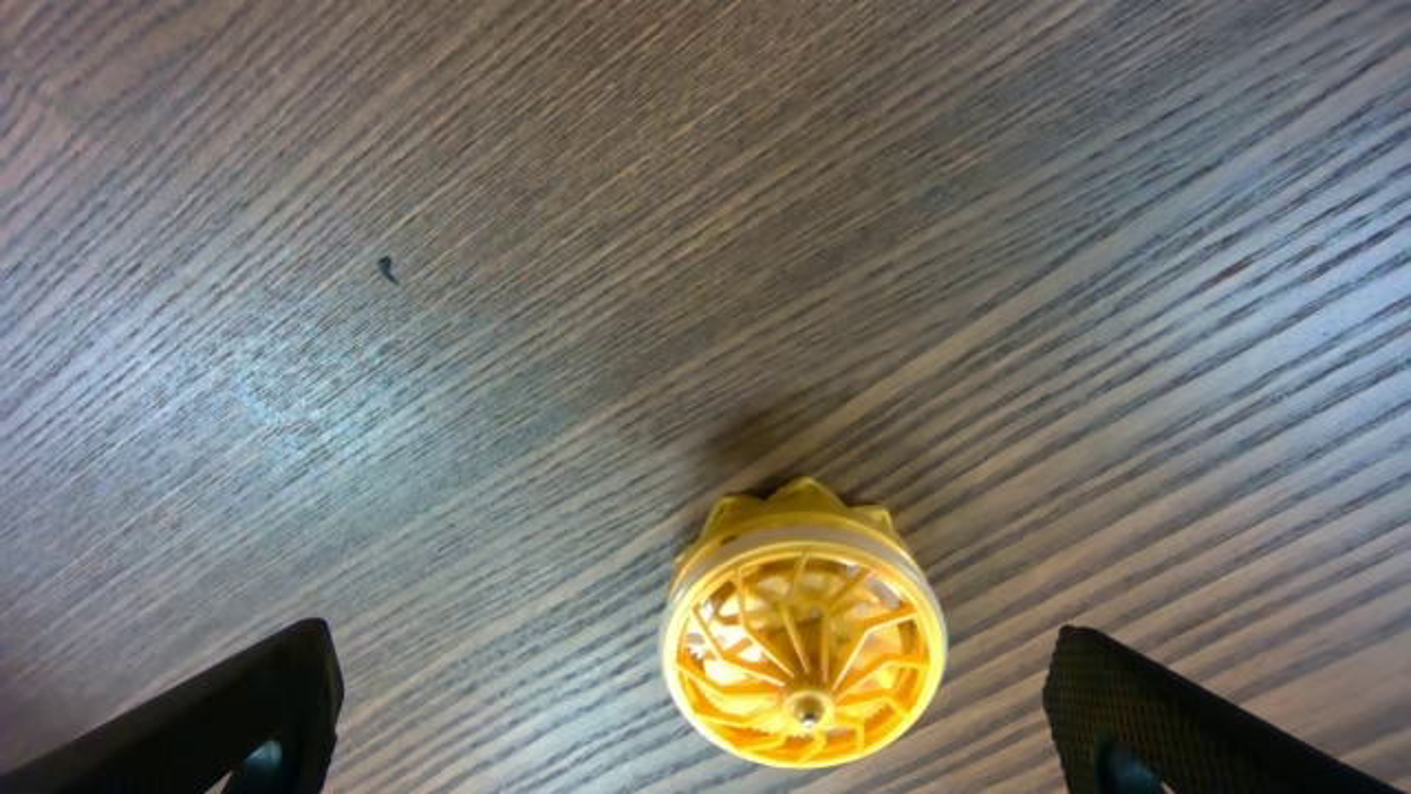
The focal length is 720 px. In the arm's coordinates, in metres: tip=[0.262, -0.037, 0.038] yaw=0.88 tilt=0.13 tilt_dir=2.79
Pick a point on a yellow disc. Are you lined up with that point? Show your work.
Yellow disc: at (801, 625)
Where the gripper would land: (707, 526)
Gap right in the picture ≈ 0.016 m
Gap up in the picture ≈ -0.013 m
Picture right, in the arm's axes = (cos(yaw), sin(yaw)) = (cos(0.88), sin(0.88)) = (0.637, 0.771)
Picture up, in the arm's axes = (-sin(yaw), cos(yaw)) = (-0.771, 0.637)
Move = gap right × picture right + gap up × picture up = 0.016 × (0.637, 0.771) + (-0.013) × (-0.771, 0.637) = (0.020, 0.004) m
Target = tip + move = (0.262, -0.037) + (0.020, 0.004) = (0.282, -0.033) m
Length of the move = √(0.020² + 0.004²) = 0.02040 m
Lined up (within 0.02 m)? 0.02040 ≥ 0.02, so no
